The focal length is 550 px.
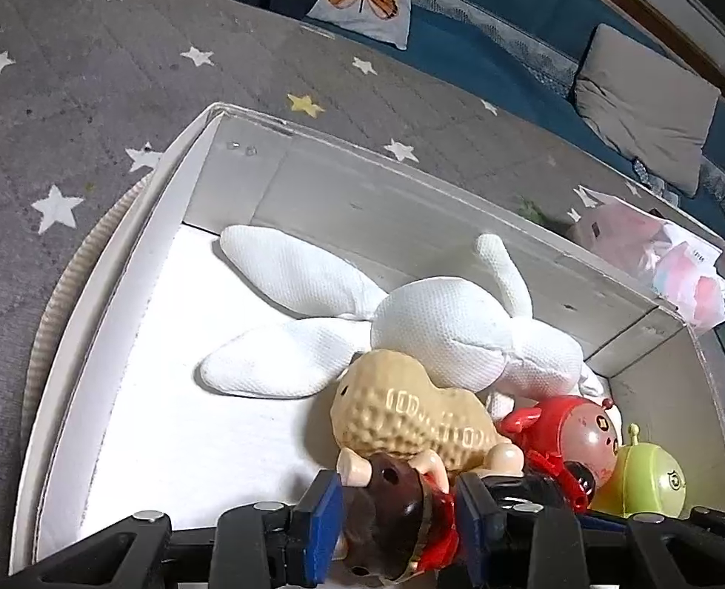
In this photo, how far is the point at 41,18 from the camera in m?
0.306

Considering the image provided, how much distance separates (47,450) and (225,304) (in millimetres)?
131

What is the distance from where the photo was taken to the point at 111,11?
344mm

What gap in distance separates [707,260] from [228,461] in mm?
382

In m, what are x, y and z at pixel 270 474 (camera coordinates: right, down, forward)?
(-0.035, 0.066, 0.195)

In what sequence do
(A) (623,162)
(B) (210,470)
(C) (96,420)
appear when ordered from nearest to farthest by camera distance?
1. (C) (96,420)
2. (B) (210,470)
3. (A) (623,162)

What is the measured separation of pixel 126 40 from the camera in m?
0.328

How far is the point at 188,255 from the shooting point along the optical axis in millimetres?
240

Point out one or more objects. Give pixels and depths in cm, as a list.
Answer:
- white cardboard box (101,350): 13.7 cm
- white plush rabbit (456,327): 21.7 cm
- tan peanut toy (412,416): 18.9 cm

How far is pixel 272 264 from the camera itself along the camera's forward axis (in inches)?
9.37

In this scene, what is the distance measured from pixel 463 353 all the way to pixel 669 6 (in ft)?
9.067

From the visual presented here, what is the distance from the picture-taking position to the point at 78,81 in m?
0.284

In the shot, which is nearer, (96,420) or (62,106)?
(96,420)

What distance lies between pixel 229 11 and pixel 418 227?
30.0 cm

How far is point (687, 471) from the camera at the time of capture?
24.7 centimetres

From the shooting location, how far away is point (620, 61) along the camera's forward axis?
1658mm

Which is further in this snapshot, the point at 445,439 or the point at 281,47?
the point at 281,47

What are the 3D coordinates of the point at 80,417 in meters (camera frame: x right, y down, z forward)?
(-0.073, 0.030, 0.125)
